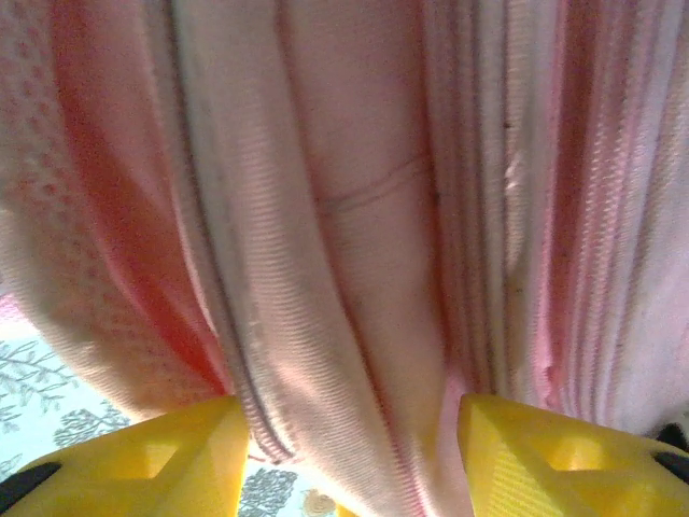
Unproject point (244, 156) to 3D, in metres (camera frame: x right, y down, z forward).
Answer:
(-0.018, -0.017, 0.071)

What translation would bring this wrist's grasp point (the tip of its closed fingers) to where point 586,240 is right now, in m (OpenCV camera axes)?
(0.054, -0.039, 0.004)

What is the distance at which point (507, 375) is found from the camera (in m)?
0.10

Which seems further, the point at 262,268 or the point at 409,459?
the point at 409,459

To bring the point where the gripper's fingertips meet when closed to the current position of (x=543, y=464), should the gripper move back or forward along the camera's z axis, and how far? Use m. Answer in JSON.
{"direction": "back", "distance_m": 0.031}

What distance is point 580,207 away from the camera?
0.316ft

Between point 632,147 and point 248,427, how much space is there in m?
0.10

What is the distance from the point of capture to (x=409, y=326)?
0.307 ft

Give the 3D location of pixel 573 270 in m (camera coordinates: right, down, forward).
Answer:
(0.054, 0.003, 0.101)

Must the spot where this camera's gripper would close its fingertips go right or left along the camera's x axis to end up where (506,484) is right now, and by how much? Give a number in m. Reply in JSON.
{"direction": "right", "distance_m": 0.024}

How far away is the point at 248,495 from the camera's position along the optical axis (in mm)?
225

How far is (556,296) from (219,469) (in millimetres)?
85

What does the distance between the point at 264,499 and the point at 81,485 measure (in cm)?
20.2

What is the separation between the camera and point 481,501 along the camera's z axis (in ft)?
0.26

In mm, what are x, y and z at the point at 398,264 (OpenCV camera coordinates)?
(11, 1, 91)

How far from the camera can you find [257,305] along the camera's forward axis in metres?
0.08

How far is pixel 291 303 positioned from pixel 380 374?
0.03 meters

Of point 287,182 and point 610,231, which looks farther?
point 610,231

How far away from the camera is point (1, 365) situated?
13.3 cm

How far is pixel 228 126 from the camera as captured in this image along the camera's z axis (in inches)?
2.72

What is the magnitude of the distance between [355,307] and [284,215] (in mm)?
25

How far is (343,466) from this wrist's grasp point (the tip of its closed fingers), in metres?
0.01

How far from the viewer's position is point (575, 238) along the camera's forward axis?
0.323 ft

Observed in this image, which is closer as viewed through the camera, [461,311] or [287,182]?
[287,182]
